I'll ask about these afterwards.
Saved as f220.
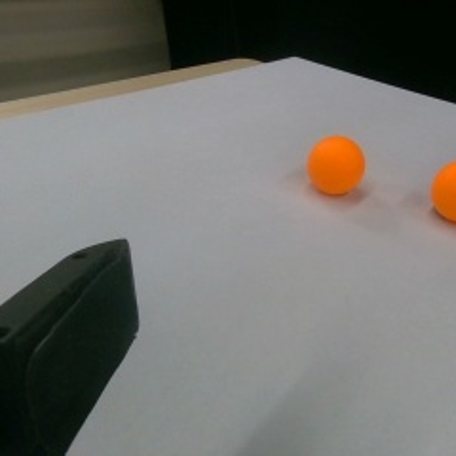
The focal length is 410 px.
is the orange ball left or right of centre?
right

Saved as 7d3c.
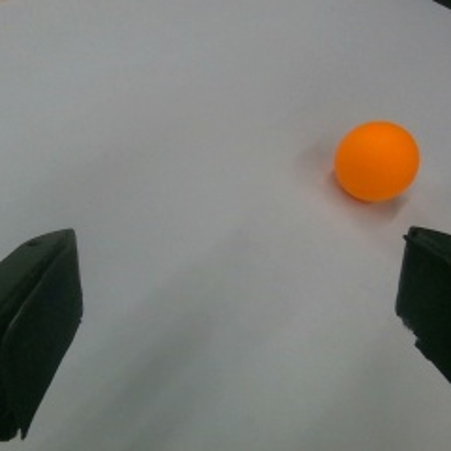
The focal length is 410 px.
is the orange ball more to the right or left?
right

